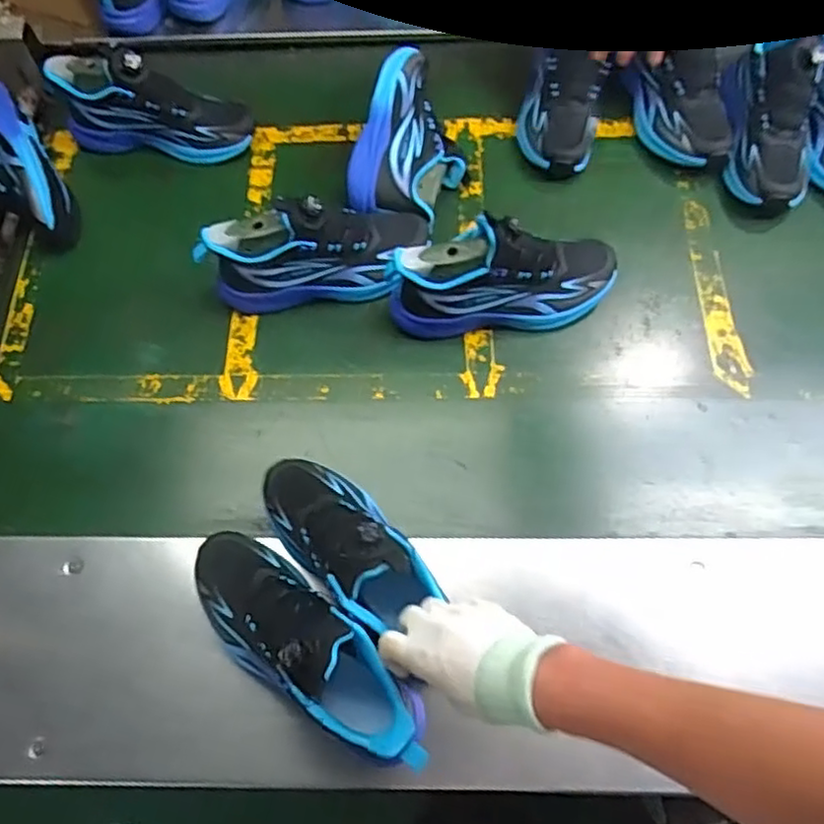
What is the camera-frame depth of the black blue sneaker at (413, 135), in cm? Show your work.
Edge pixels: (406, 46), (406, 213)
True size parallel to the image plane ≈ 22.9 cm
Size in the image = 213 − 46 = 167 px
Focal length ≈ 670 px
Distance = focal length × true size ÷ size in the image = 670 × 22.9 ÷ 167 = 91.9 cm
